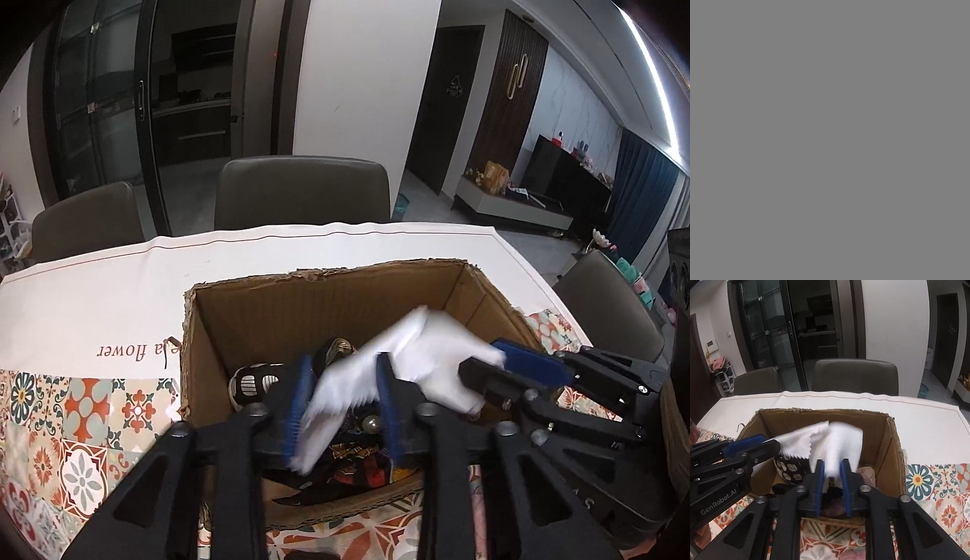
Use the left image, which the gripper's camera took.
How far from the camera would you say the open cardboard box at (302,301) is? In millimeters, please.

195 mm

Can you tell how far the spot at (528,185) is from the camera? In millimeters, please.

2300 mm

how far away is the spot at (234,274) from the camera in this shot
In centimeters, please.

38.9 cm

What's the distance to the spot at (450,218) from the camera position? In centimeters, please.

233.2 cm

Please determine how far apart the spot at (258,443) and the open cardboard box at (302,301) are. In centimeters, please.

13.2 cm

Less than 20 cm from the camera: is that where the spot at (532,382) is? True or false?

true

